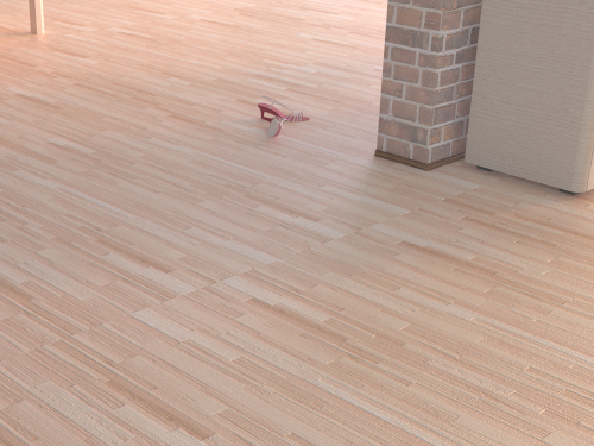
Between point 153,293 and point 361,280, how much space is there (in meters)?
0.49

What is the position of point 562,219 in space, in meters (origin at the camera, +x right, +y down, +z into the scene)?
(0.72, -0.01, 2.92)

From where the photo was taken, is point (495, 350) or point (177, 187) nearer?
point (495, 350)

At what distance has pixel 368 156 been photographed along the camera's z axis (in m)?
3.40

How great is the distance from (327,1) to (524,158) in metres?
3.19

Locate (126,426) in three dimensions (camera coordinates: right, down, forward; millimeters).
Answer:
(-303, 362, 1844)

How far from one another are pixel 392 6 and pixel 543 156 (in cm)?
63

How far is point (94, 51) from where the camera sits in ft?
15.6

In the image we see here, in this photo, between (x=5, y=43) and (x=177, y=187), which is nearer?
(x=177, y=187)

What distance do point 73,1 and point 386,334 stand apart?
14.0 ft

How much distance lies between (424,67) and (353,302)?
108 centimetres

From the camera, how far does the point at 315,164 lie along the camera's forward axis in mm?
3304

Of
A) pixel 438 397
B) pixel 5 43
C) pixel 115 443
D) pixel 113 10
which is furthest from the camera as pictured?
pixel 113 10

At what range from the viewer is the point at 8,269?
8.10 ft

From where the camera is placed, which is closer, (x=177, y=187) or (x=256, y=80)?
(x=177, y=187)

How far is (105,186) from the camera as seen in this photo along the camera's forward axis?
3.05m

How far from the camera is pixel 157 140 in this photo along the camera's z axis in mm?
3488

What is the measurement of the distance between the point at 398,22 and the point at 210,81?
48.5 inches

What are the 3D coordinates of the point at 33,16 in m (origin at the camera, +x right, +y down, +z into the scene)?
(-1.26, -0.99, 5.05)

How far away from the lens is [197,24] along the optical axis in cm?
541

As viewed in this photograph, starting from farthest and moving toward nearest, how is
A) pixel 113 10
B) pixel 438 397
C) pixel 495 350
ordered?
pixel 113 10
pixel 495 350
pixel 438 397

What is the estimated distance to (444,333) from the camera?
7.36 feet

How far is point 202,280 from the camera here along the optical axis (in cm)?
245
